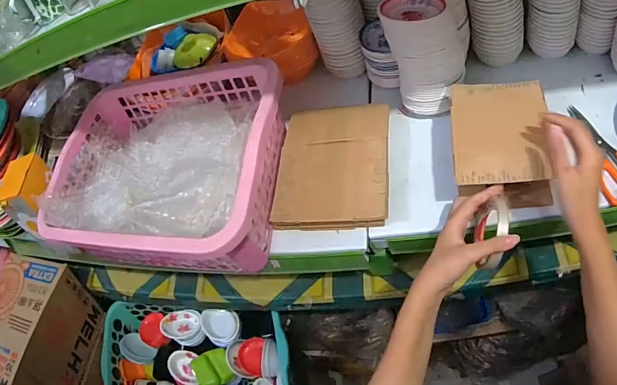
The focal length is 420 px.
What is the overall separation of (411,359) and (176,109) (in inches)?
21.57

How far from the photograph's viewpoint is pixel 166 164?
612 mm

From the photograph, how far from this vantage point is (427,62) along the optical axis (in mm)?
550

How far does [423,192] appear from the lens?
1.852 feet

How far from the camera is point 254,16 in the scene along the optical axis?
2.409 ft

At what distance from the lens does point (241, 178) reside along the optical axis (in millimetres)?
488

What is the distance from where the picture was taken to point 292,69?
26.84 inches

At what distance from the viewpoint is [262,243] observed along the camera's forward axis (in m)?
0.565

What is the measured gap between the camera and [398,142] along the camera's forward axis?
0.627 metres

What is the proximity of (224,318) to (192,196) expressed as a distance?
476mm

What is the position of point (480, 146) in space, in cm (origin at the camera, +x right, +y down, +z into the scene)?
(21.2, -5.5, 48.3)

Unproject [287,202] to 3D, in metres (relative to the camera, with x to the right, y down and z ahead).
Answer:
(-0.030, 0.014, 0.580)

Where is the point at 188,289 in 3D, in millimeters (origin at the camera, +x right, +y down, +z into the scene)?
(-273, 219, 886)

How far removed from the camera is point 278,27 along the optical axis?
29.21 inches
